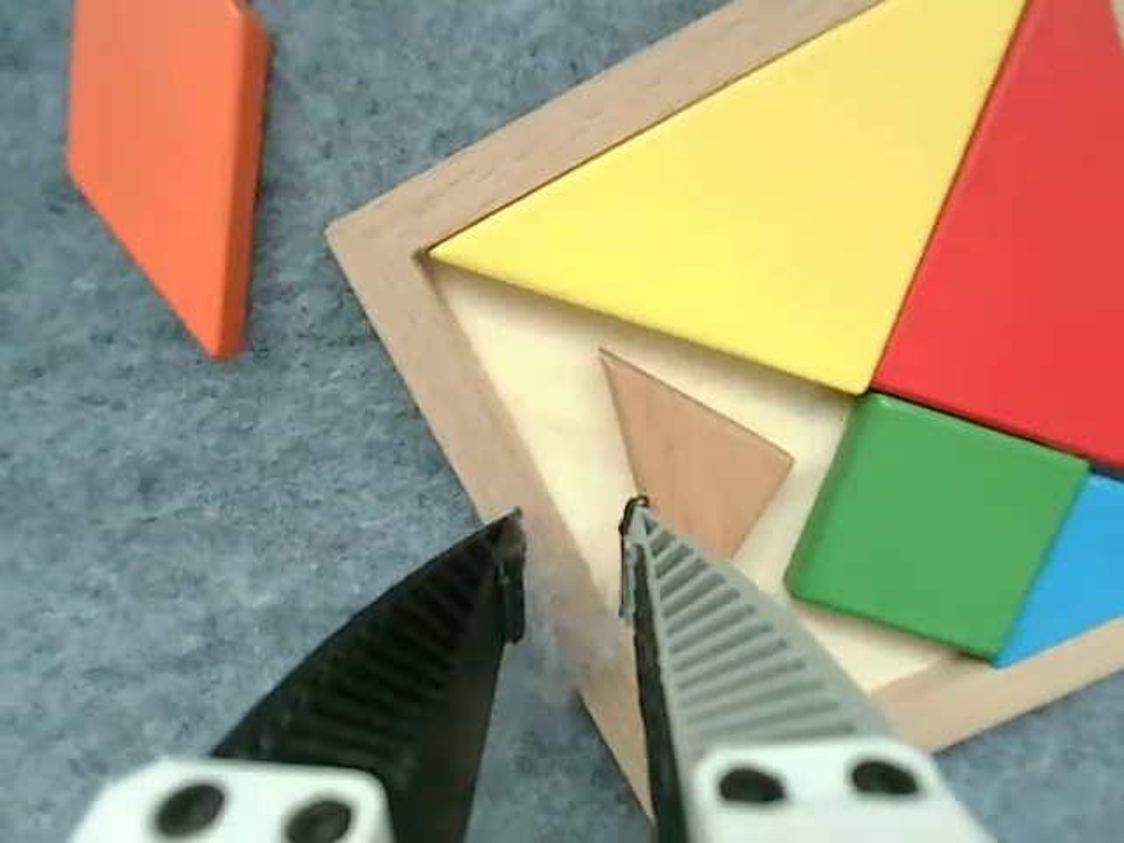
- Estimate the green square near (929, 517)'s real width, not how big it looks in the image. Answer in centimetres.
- 4 centimetres
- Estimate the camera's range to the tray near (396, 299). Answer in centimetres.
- It's 12 centimetres away.
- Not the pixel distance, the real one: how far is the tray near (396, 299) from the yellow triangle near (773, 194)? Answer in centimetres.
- Roughly 6 centimetres.
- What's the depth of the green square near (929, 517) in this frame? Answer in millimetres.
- It's about 124 millimetres away.
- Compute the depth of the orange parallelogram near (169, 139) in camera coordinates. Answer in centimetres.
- Roughly 11 centimetres from the viewpoint.
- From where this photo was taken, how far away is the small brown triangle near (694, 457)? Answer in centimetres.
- Around 13 centimetres.
